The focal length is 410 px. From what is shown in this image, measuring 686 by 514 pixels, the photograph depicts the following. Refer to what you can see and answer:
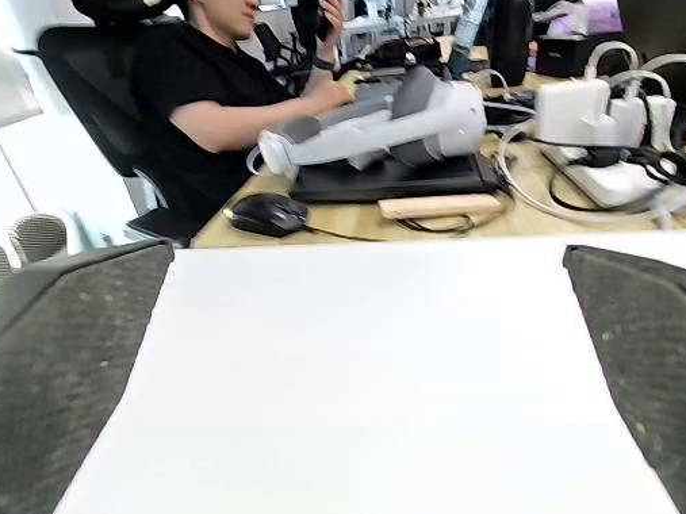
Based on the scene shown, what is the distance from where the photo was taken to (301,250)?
0.444 meters

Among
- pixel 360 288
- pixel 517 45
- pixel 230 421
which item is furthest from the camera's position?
pixel 517 45

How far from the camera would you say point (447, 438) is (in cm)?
23.7

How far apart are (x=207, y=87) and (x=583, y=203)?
0.775 meters

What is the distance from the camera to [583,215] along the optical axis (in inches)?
16.64

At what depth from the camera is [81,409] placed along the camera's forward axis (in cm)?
6.7

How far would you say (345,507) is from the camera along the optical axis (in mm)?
216

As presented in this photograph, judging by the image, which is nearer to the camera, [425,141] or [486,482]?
[486,482]

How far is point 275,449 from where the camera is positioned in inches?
9.85

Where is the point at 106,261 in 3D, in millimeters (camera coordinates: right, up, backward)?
(-41, -1, -74)

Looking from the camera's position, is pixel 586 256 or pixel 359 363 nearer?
pixel 586 256

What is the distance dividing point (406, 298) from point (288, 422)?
14.0 cm

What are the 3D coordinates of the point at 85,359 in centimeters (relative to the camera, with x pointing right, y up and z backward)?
(-4.1, -1.6, -6.9)

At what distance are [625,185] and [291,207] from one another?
14.67 inches

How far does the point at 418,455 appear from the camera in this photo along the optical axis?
0.232m

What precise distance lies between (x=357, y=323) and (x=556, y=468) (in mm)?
165

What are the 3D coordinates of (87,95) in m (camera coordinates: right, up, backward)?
(-0.524, 0.333, -0.868)

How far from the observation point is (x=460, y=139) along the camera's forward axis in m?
0.481

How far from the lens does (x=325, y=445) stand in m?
0.247

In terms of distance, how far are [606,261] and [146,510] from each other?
259 mm

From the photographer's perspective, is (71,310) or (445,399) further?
(445,399)

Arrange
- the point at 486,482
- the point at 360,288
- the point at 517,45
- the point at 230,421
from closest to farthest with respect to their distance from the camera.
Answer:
the point at 486,482, the point at 230,421, the point at 360,288, the point at 517,45

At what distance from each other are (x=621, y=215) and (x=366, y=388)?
13.00 inches
